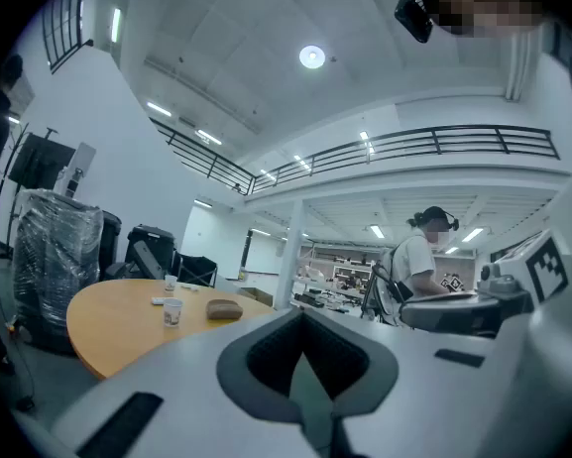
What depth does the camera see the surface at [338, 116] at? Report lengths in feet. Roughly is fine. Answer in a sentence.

Along the camera's viewing axis, the surface at [338, 116] is 11 feet out.

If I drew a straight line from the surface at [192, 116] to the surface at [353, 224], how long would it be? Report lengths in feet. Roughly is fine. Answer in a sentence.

Taking depth into account, the surface at [192, 116] and the surface at [353, 224] are 25 feet apart.

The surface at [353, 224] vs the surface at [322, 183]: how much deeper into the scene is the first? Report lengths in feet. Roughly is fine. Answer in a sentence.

Depth-wise, the surface at [353, 224] exceeds the surface at [322, 183] by 5 feet.

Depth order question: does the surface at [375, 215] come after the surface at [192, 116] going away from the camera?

No.

